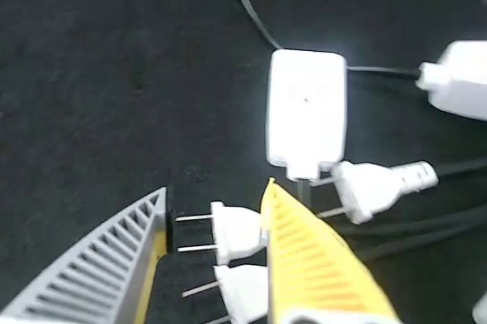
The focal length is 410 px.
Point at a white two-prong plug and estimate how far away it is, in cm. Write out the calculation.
Pixel: (237, 232)
Edges: (220, 202), (222, 264)
Size in the image = √((222 − 220)² + (264 − 202)²) = 62 px
Physical size ≈ 2.3 cm
Depth = focal length × physical size / size in the image = 410 × 2.3 / 62 = 15.2 cm
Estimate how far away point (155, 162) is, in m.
0.180
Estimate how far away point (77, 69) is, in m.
0.201
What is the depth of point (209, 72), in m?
0.196
